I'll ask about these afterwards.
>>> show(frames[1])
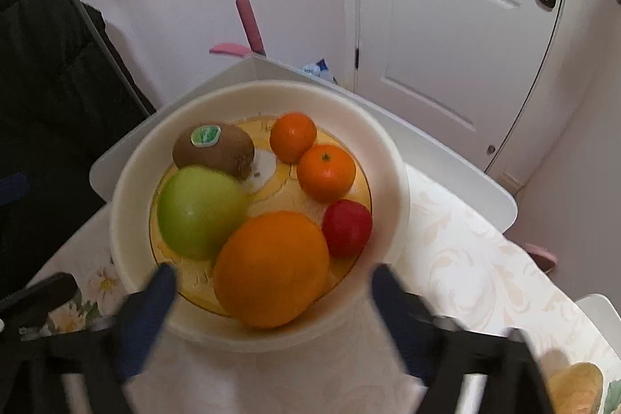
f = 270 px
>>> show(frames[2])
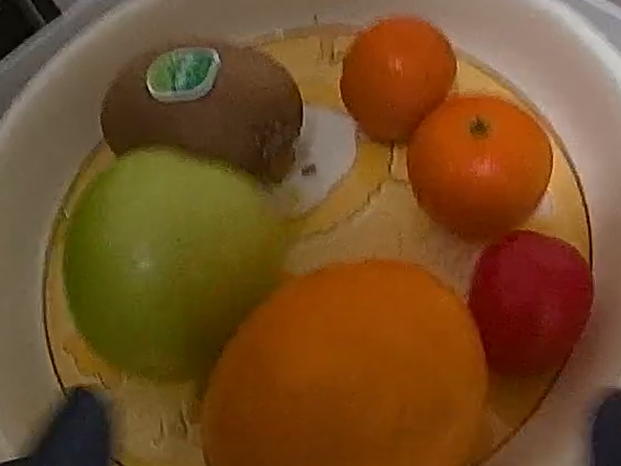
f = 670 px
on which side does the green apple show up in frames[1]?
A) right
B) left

B

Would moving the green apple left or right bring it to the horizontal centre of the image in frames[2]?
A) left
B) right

B

